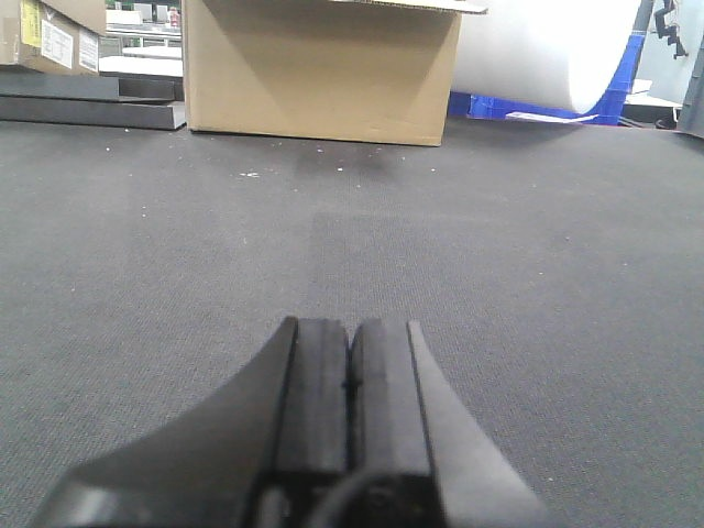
[request] How far back from the lens is point (22, 372)?
[reply] Its depth is about 318 millimetres.
[request] How far back from the lens is point (613, 242)?
[reply] Its depth is about 587 millimetres.
[request] How far back from the lens is point (622, 20)?
[reply] Its depth is about 1152 millimetres.
[request] How far back from the lens is point (289, 340)?
[reply] Its depth is about 104 millimetres.
[request] How far back from the lens is point (31, 420)?
[reply] Its depth is about 283 millimetres.
[request] How far back from the lens is point (504, 328)?
[reply] Its depth is about 403 millimetres.
